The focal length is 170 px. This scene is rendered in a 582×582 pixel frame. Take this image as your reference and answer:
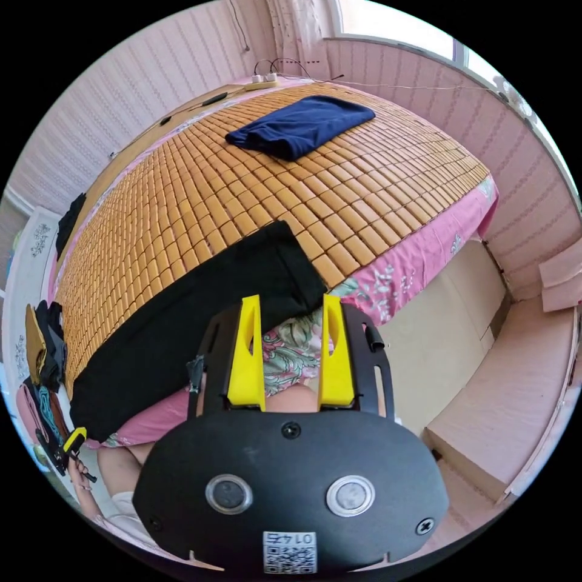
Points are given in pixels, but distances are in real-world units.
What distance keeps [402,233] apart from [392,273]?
66 mm

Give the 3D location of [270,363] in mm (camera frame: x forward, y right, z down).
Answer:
(213, -30, 86)

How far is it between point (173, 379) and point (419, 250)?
427 millimetres

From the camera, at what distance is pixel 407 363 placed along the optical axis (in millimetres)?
688

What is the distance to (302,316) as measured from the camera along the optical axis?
212mm

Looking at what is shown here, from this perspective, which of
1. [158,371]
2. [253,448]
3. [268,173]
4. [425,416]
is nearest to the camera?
[253,448]

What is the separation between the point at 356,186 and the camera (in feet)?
0.784

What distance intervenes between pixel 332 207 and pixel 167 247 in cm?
29.8

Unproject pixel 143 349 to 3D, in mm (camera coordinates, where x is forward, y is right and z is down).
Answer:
(217, -254, 89)

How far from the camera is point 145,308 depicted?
230mm

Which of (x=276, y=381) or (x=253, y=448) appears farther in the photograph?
(x=276, y=381)

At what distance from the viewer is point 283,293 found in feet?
0.706

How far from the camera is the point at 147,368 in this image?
0.691 ft

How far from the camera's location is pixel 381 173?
9.46 inches

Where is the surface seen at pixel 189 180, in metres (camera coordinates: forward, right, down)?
(0.302, -0.243, -0.274)

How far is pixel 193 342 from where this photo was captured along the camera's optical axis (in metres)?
0.214

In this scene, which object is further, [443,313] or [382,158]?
[443,313]

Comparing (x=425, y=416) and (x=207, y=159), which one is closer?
(x=207, y=159)

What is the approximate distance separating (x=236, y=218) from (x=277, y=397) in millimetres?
288

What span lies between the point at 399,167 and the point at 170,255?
0.471m

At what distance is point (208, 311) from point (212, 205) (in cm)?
19.4

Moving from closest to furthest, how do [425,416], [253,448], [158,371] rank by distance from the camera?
[253,448] < [158,371] < [425,416]

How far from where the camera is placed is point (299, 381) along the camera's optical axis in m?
0.235
